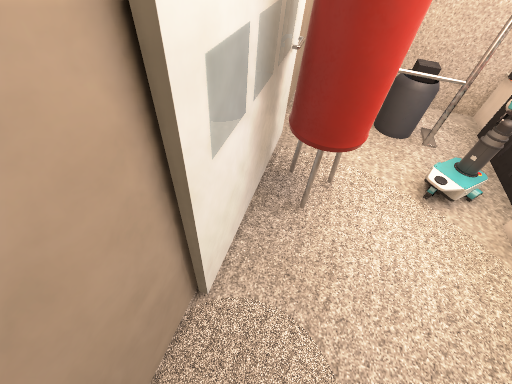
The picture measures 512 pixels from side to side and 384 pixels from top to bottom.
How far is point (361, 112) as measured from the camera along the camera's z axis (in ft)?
4.60

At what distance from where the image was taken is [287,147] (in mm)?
2617

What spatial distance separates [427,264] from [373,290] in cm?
50.9

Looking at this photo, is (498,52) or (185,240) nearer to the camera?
(185,240)

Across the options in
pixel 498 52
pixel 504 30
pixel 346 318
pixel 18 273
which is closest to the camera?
pixel 18 273

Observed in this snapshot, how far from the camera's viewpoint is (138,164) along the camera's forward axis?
2.220 ft

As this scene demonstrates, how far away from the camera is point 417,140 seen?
2.89 meters

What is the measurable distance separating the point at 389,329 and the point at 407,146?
6.779 ft

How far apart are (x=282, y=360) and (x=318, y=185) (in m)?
1.40

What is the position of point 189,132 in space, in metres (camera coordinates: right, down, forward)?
(-0.195, -0.174, 0.732)

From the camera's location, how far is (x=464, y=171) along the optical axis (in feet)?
7.15

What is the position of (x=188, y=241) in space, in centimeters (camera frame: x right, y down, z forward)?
(-30.2, 22.2, 112.0)

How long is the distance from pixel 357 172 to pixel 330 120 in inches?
45.44

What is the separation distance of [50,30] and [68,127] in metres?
0.15

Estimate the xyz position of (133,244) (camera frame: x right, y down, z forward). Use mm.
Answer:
(-373, 160, 761)

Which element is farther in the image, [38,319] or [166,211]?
[166,211]

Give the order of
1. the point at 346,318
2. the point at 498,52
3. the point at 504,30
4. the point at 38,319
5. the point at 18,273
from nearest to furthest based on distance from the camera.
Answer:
the point at 18,273, the point at 38,319, the point at 346,318, the point at 504,30, the point at 498,52

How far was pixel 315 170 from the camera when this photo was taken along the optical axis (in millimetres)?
1770

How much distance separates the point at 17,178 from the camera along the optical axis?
0.40 meters

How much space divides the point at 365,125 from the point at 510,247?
5.424 ft

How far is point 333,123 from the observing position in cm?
145.5

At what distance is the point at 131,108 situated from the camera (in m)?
0.59

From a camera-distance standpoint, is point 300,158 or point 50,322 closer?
point 50,322
